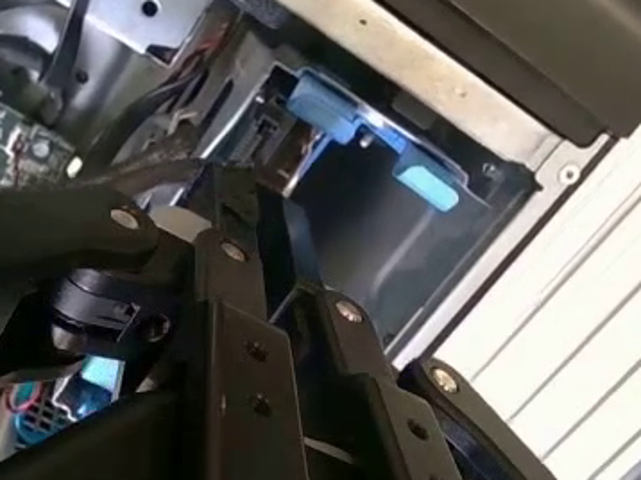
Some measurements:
The spot at (384, 171) has a depth from the camera of 10.0 in.
The spot at (51, 369) has a depth from the camera of 4.0 in.
The spot at (219, 131) has a depth from the camera of 6.9 in.
The spot at (201, 285) has a depth from the camera of 4.1 in.
The spot at (333, 6) has a depth from the camera of 5.7 in.
The spot at (332, 228) has a depth from the camera of 10.3 in.
